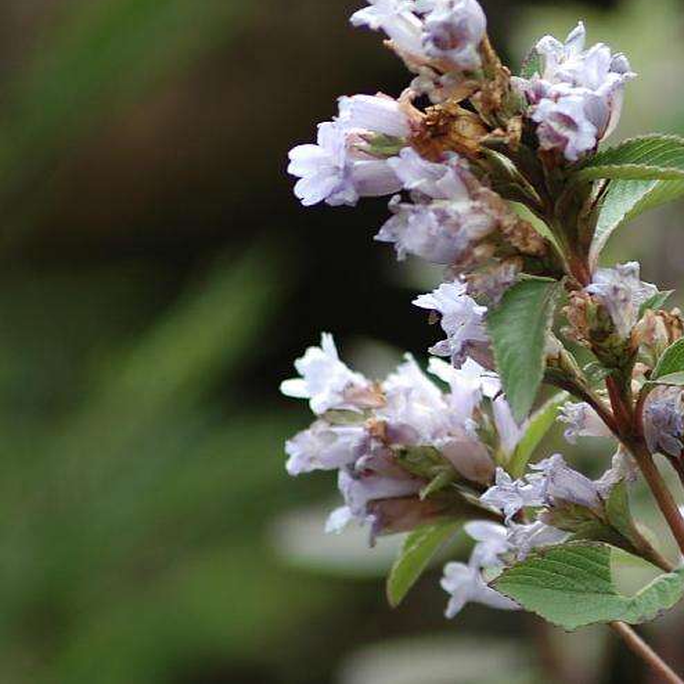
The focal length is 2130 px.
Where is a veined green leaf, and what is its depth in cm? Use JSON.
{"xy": [585, 587], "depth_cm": 48.5}
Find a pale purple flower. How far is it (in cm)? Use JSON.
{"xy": [575, 93], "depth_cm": 46.5}
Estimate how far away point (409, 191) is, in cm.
47.4
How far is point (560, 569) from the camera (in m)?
0.483
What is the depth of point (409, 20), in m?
0.478
